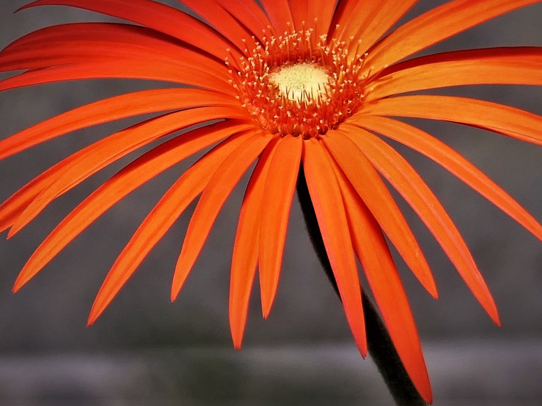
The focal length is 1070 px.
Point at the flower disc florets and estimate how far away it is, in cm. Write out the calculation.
Position in the image: (299, 82)
Edges: (233, 79), (364, 87)
Apparent size = sqrt((364 - 233)^2 + (87 - 79)^2) = 131 px
Physical size: about 1.9 cm
Distance = focal length * physical size / apparent size = 1070 * 1.9 / 131 = 15.5 cm
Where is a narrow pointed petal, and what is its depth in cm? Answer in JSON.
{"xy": [509, 128], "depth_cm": 13.3}
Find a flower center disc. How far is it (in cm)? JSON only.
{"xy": [300, 82], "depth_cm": 16.2}
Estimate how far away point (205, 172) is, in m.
0.135
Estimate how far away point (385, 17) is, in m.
0.154
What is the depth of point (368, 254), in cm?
12.6
